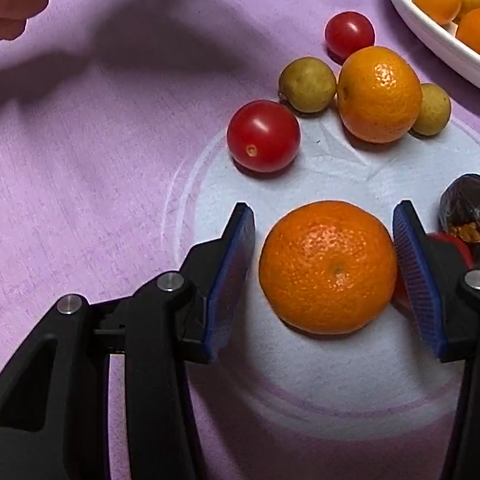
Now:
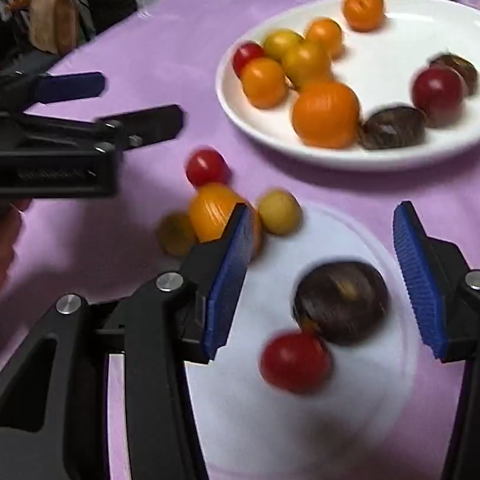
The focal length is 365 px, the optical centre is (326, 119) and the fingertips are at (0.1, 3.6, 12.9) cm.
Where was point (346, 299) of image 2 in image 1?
out of view
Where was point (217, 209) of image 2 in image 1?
[388, 72]
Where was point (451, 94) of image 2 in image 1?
out of view
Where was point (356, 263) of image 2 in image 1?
out of view
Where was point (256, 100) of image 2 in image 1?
[420, 0]
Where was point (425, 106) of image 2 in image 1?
out of view
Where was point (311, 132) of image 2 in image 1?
out of view
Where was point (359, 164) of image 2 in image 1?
out of view
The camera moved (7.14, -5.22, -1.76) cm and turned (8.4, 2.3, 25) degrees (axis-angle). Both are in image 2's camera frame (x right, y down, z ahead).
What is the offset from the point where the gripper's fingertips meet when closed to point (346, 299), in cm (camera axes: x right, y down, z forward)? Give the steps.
Match in image 1: out of view, so can't triangulate
Depth by eye ≈ 14.1 cm
Right of the camera ≈ 0.8 cm
Down from the camera ≈ 7.6 cm
From the fingertips = (right, down, depth) - fingertips = (0.8, 7.6, 14.1) - (0.1, 3.6, 12.9) = (0.7, 4.0, 1.2) cm
Between the fingers? no
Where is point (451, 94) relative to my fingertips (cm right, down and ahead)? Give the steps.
Match in image 1: out of view, so can't triangulate
Depth by eye ≈ 22.1 cm
Right of the camera ≈ 7.9 cm
Down from the camera ≈ -1.6 cm
From the fingertips = (right, down, depth) - fingertips = (7.9, -1.6, 22.1) - (0.1, 3.6, 12.9) = (7.8, -5.2, 9.2) cm
Between the fingers? no
